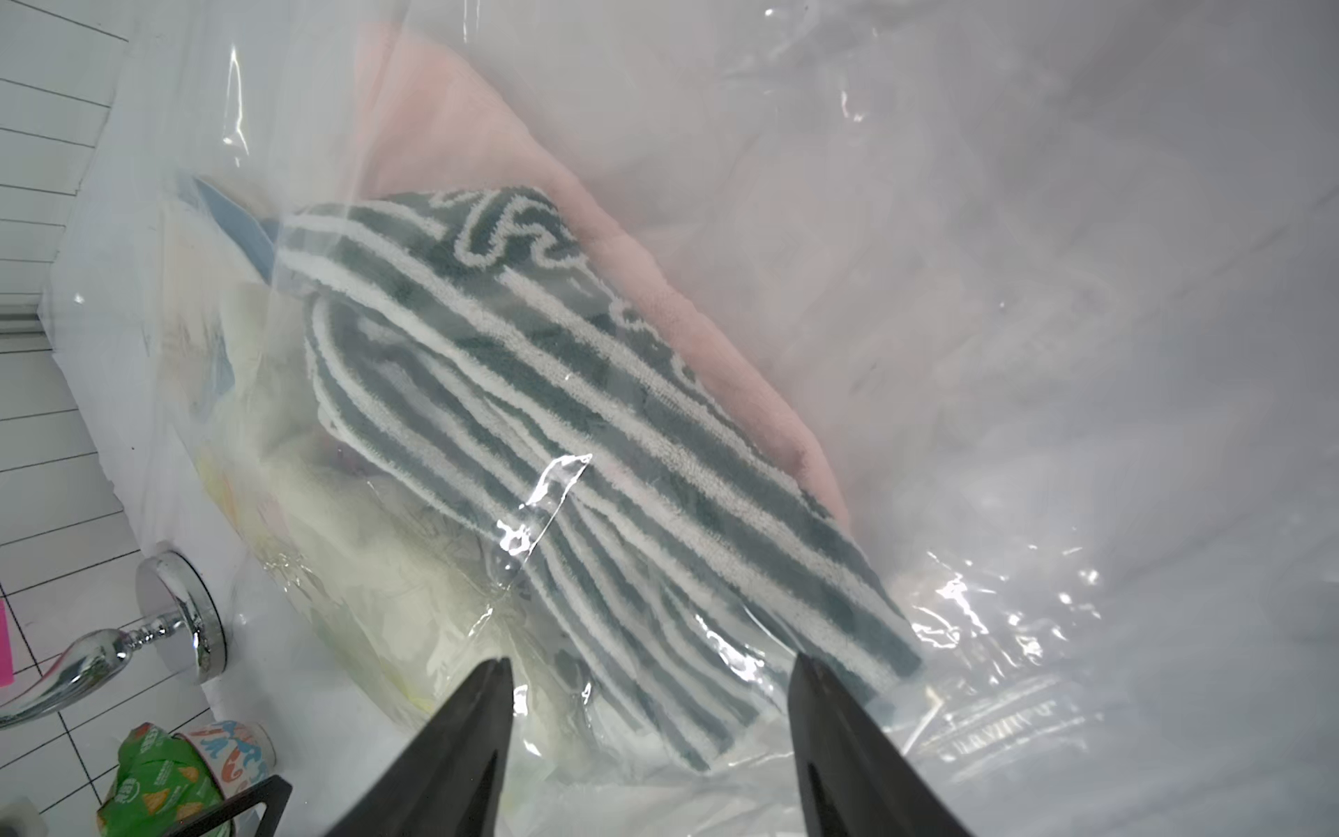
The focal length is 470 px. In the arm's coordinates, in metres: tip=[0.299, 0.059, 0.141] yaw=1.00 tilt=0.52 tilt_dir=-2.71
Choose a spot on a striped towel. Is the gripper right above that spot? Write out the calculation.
Striped towel: pixel (434, 294)
Spot straight below the gripper: (780, 490)
Error right in the image ≈ -0.102 m
Error up in the image ≈ 0.075 m
Image right, in the arm's axes = (cos(yaw), sin(yaw)) = (cos(1.00), sin(1.00)) = (0.540, 0.841)
Image up, in the arm's axes = (-sin(yaw), cos(yaw)) = (-0.841, 0.540)
Move = error right × image right + error up × image up = -0.102 × (0.540, 0.841) + 0.075 × (-0.841, 0.540) = (-0.118, -0.045) m
Goal = tip + move = (0.299, 0.059) + (-0.118, -0.045) = (0.181, 0.014) m
Length of the move = √((-0.118)² + (-0.045)²) = 0.126 m
Lined up (within 0.02 m)? 0.126 ≥ 0.02, so no
